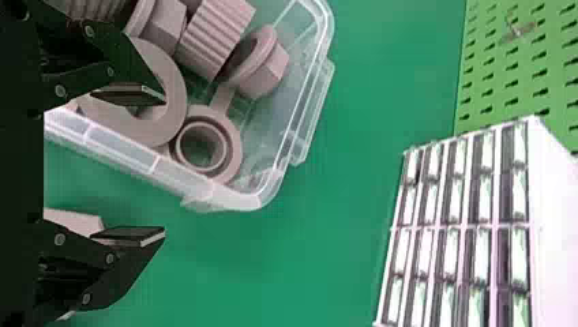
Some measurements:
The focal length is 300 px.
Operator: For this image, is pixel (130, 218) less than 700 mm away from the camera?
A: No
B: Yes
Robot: B
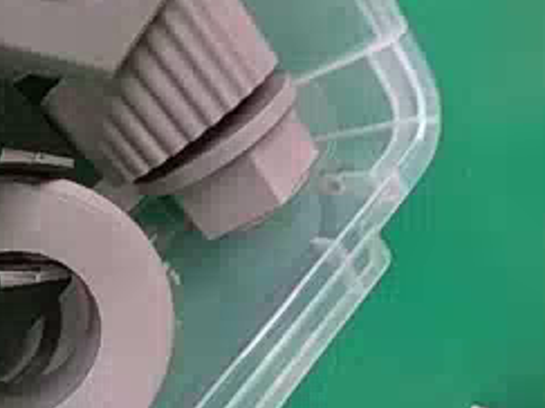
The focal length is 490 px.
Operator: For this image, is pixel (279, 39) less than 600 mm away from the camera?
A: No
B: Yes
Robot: B
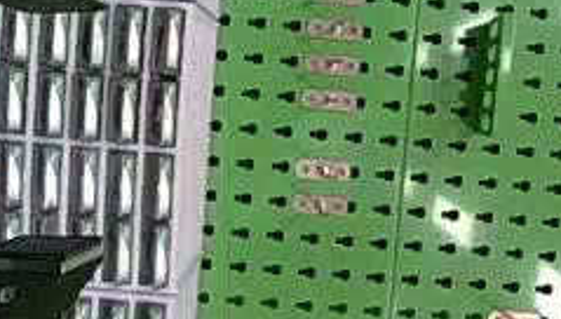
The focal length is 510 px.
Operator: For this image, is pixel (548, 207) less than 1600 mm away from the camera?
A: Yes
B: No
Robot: A
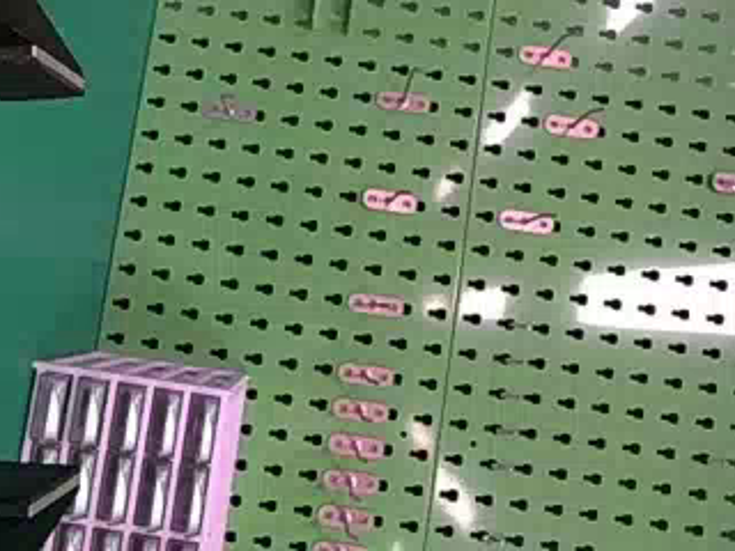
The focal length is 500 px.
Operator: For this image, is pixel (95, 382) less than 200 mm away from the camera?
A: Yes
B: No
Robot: B
